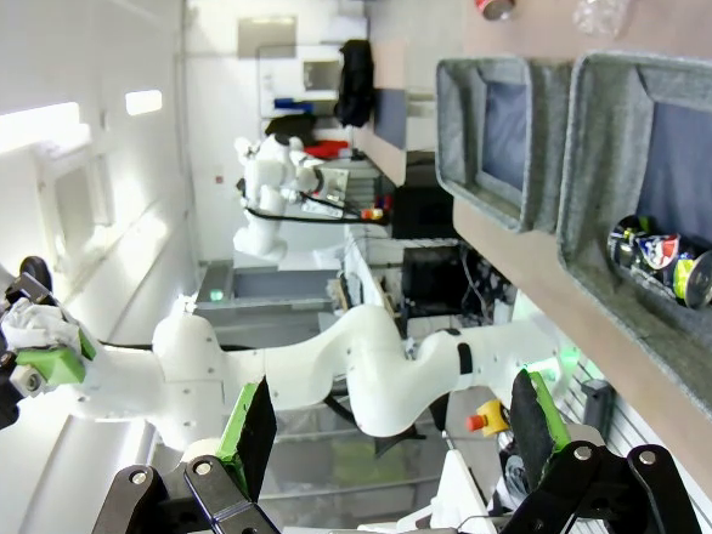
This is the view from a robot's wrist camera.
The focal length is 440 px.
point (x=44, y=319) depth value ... 0.18 m.
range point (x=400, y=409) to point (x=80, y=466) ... 2.50 m.
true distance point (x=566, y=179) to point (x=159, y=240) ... 4.27 m.
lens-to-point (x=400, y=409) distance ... 0.70 m.
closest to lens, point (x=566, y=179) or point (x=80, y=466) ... Point (x=566, y=179).
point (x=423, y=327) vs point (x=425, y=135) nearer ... Point (x=425, y=135).
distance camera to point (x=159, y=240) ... 4.10 m.
